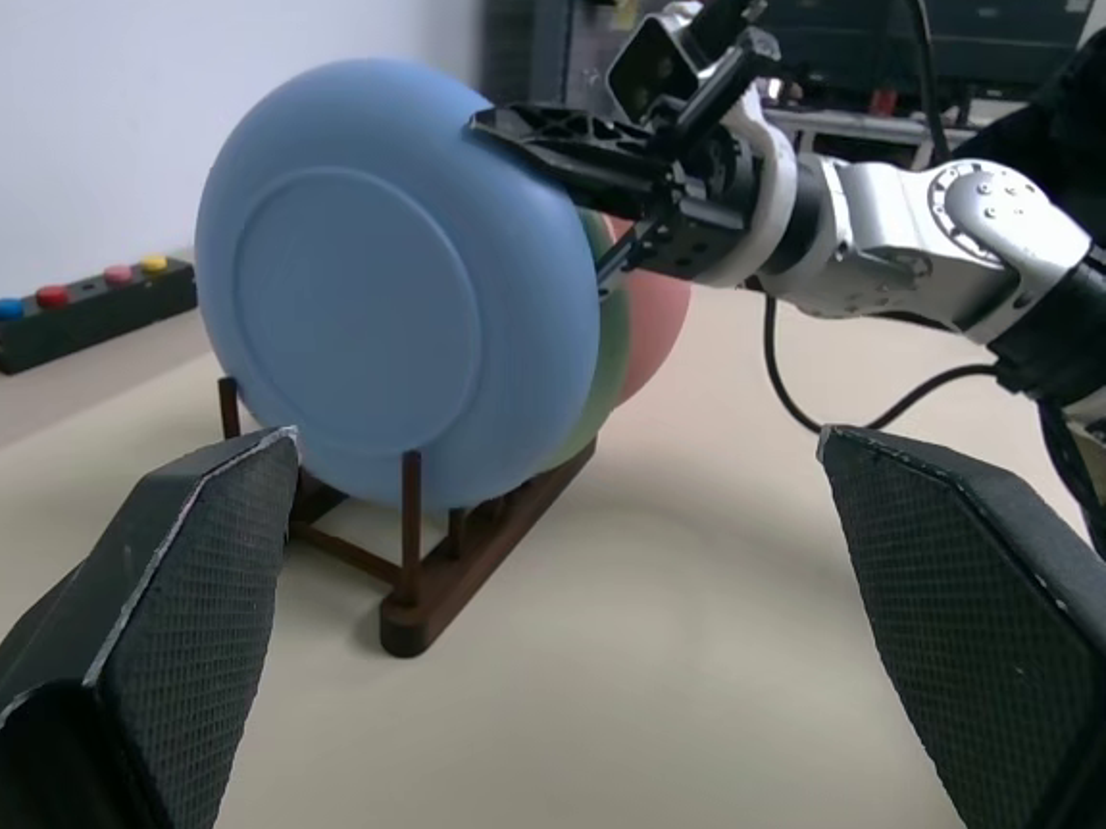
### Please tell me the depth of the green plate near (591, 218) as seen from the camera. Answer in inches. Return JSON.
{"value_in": 10.7}

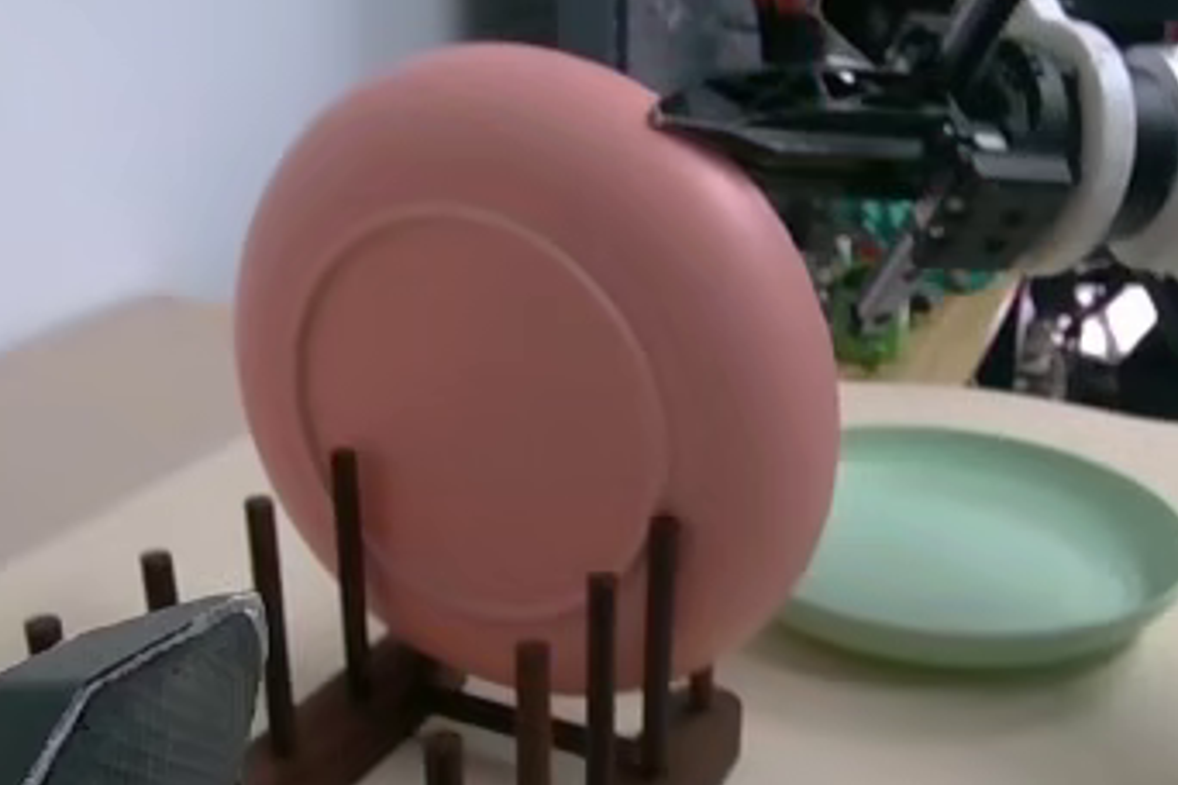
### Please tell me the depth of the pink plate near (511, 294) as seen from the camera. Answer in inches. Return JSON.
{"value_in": 12.2}

